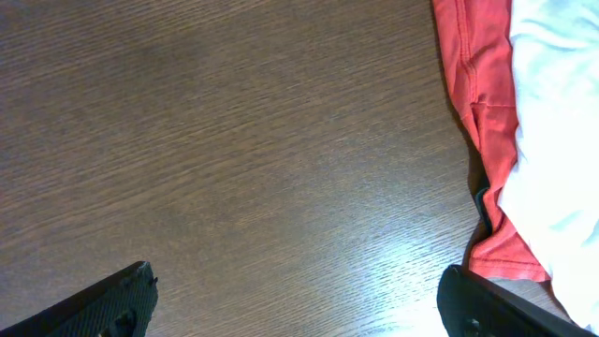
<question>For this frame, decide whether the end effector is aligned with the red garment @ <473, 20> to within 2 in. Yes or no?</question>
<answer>no</answer>
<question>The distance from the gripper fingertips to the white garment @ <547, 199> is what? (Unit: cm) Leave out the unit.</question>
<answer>23.8</answer>
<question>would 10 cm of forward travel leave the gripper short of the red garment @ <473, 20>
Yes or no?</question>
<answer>yes</answer>
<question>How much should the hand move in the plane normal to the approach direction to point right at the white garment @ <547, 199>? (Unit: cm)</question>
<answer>19.3 to the right, 4.8 down</answer>
